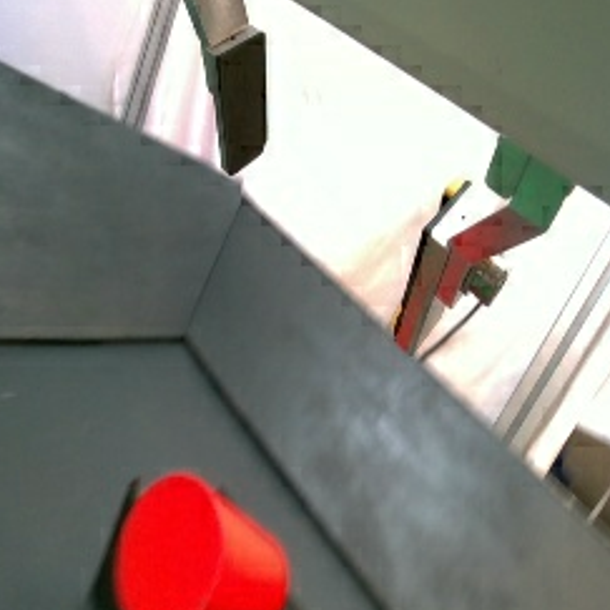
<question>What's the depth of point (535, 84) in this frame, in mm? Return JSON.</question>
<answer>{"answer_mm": 63}</answer>
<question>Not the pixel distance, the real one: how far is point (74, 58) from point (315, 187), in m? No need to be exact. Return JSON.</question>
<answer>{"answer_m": 0.62}</answer>
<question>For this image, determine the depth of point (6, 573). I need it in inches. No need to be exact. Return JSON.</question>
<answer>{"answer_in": 9}</answer>
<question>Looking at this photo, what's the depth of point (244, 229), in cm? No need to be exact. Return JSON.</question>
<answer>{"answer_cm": 62}</answer>
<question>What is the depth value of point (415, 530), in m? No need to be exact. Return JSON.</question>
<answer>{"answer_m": 0.41}</answer>
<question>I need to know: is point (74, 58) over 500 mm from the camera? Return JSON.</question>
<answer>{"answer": true}</answer>
